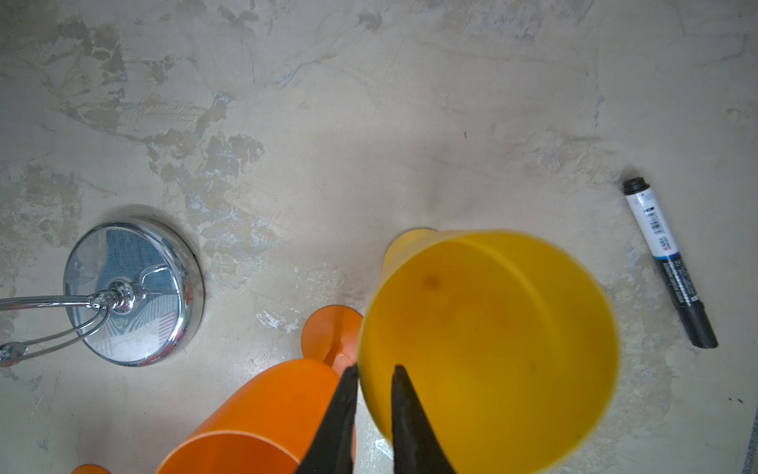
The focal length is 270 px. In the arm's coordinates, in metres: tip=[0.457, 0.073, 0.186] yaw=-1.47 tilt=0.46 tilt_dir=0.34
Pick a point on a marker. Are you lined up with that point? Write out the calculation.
Marker: at (640, 198)
Going straight down, the gripper lands at: (372, 383)
Offset right in the picture ≈ 0.205 m
Offset up in the picture ≈ 0.075 m
Picture right, in the arm's axes = (cos(yaw), sin(yaw)) = (cos(-1.47), sin(-1.47)) = (0.101, -0.995)
Picture up, in the arm's axes = (-sin(yaw), cos(yaw)) = (0.995, 0.101)
Move = offset right × picture right + offset up × picture up = 0.205 × (0.101, -0.995) + 0.075 × (0.995, 0.101) = (0.095, -0.196) m
Target = tip + move = (0.457, 0.073) + (0.095, -0.196) = (0.552, -0.123) m
Length of the move = √(0.095² + (-0.196)²) = 0.218 m
Lined up (within 0.02 m)? 0.218 ≥ 0.02, so no
